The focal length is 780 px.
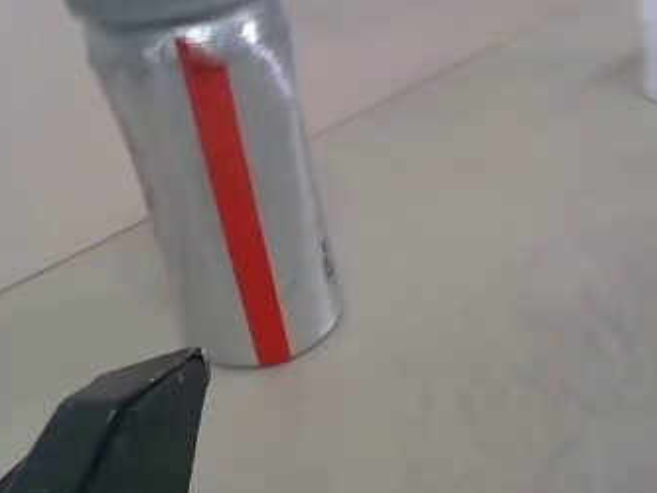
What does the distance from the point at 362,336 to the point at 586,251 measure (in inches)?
3.13

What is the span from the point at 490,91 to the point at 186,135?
0.201 m

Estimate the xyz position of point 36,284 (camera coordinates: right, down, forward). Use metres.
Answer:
(-0.100, 0.014, 0.278)

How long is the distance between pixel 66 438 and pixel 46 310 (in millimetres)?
205

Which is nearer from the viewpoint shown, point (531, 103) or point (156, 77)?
point (156, 77)

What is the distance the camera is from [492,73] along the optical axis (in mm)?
367

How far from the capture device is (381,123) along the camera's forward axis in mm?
342

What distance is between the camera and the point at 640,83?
0.339 meters

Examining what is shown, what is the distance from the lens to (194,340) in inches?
9.09

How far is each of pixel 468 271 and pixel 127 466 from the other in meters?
0.190

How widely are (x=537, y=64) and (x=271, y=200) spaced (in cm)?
21.4

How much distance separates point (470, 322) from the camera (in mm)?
231

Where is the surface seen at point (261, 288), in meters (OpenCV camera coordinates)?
(-0.018, 0.012, 0.214)

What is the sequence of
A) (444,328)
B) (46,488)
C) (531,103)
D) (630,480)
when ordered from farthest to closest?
1. (531,103)
2. (444,328)
3. (630,480)
4. (46,488)

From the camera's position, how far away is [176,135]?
0.188m

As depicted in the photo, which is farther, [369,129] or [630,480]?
[369,129]

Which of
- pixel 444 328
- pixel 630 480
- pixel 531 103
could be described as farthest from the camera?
pixel 531 103

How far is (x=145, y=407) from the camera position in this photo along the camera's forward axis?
0.261 ft

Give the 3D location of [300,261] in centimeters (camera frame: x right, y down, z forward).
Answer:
(-0.7, 0.4, 21.6)

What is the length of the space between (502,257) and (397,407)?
0.072 m

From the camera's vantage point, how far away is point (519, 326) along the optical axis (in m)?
0.226

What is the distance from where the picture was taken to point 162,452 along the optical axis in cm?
8.4
